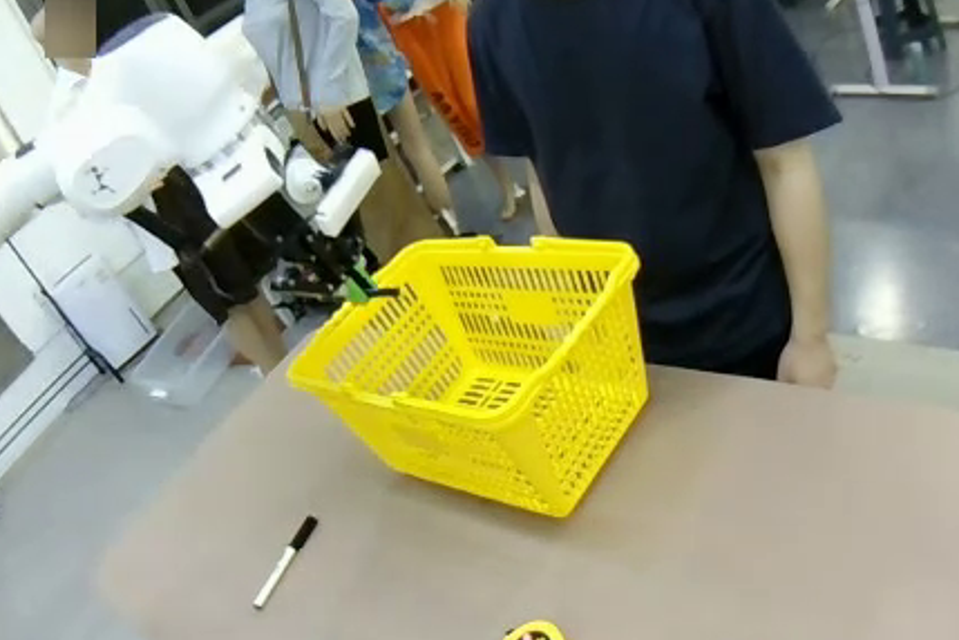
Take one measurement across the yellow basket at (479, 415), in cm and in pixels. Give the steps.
Actual size ≈ 27.8 cm
Edge pixels: (438, 483), (508, 247)
Size in pixels = sqrt((508 - 438)^2 + (483 - 247)^2) = 246 px
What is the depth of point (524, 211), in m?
3.386
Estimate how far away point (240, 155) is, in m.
0.619
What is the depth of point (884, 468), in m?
0.712
